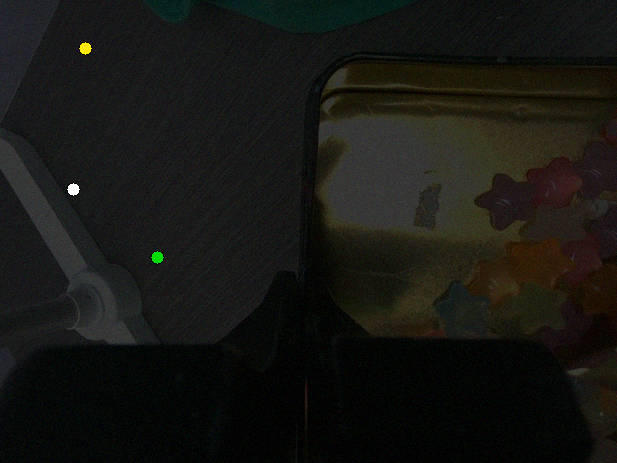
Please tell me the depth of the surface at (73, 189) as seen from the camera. 32.7 cm
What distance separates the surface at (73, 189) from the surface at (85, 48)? 11.6 cm
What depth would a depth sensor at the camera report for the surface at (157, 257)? 29.5 cm
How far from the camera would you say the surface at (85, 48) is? 30.0 cm
